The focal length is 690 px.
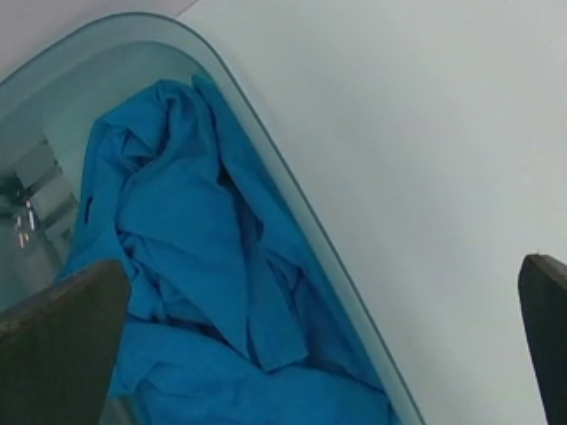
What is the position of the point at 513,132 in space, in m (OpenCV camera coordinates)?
(0.132, -0.046, 0.385)

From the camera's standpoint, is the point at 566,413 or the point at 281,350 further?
the point at 281,350

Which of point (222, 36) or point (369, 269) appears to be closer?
point (369, 269)

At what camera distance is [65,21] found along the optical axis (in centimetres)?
41.9

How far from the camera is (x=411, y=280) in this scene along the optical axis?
0.405 meters

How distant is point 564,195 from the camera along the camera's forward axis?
37.3 cm

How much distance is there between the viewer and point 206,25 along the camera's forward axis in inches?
18.36

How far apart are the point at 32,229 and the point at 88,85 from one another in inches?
4.83

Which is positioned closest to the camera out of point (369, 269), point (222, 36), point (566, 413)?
point (566, 413)

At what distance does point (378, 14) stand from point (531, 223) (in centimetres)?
15.7

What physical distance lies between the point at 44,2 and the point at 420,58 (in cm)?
22.1

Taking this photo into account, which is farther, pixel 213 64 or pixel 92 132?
pixel 92 132

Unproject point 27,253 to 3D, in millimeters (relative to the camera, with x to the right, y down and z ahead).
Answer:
(-180, 29, 494)

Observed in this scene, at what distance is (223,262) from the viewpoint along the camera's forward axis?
1.322ft

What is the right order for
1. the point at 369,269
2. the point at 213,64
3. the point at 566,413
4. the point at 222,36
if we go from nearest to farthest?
1. the point at 566,413
2. the point at 213,64
3. the point at 369,269
4. the point at 222,36

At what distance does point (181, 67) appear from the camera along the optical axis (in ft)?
1.374

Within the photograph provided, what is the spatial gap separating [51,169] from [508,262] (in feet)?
1.090

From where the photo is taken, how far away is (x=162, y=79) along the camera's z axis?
44.5 cm

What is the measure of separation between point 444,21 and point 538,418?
0.235m

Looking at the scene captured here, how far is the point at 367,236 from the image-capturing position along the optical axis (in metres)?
0.417

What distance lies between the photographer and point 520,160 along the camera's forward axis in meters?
0.383

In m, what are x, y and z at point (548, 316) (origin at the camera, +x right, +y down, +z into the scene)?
(0.051, 0.020, 0.130)

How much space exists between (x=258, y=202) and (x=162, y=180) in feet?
0.263
